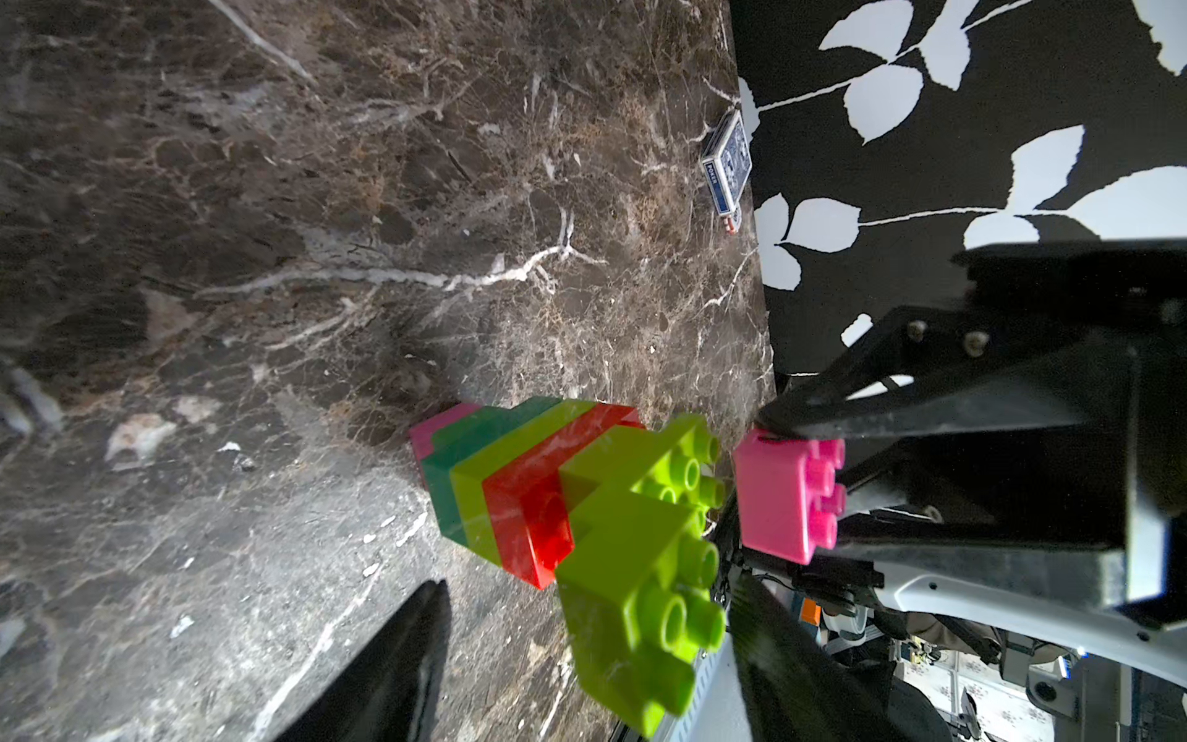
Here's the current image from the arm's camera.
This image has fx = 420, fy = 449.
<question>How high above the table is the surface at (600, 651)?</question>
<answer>~13.6 cm</answer>
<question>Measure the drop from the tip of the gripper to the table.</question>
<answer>~12.7 cm</answer>
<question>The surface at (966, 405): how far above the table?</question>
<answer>~19.5 cm</answer>
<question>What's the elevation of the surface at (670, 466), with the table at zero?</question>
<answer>~12.7 cm</answer>
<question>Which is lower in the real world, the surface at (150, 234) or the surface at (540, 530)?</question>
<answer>the surface at (150, 234)</answer>
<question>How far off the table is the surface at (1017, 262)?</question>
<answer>~20.8 cm</answer>
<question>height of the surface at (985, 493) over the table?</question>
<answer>~20.2 cm</answer>
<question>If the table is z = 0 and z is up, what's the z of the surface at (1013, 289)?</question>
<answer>~20.7 cm</answer>
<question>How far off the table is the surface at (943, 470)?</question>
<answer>~19.1 cm</answer>
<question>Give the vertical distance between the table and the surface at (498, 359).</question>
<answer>~0.0 cm</answer>
